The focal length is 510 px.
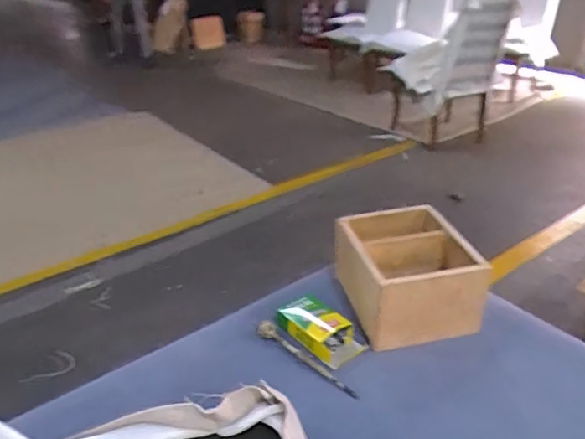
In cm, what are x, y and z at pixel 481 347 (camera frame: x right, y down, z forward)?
(29.9, 20.2, 80.5)

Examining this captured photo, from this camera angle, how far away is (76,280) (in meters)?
2.290

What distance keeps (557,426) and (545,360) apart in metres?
0.111

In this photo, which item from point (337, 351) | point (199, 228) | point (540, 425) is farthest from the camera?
point (199, 228)

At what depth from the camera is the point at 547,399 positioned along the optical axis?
2.376 ft

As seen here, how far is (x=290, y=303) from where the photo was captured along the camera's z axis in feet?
2.903

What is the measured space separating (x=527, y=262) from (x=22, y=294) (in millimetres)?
2214

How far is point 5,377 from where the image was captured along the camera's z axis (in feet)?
6.288

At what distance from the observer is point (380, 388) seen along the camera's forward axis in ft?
2.447

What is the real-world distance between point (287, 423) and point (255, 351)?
0.811 feet

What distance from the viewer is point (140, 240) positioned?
256.8 cm

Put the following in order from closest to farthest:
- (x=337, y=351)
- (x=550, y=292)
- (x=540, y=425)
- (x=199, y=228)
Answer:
1. (x=540, y=425)
2. (x=337, y=351)
3. (x=550, y=292)
4. (x=199, y=228)

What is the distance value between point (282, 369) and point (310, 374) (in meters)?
0.050

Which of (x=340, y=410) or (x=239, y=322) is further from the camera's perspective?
(x=239, y=322)

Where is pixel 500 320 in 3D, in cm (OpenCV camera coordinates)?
(35.0, 17.0, 85.4)

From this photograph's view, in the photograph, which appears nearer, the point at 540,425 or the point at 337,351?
the point at 540,425

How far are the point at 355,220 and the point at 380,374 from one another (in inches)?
11.42

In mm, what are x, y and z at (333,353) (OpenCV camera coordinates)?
(65, 216, 817)

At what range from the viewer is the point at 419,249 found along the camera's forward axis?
0.886 meters

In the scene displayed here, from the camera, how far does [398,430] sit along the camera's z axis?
2.258ft

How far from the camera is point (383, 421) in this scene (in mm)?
702

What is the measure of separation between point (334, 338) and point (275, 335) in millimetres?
102

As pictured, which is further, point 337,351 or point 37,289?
point 37,289
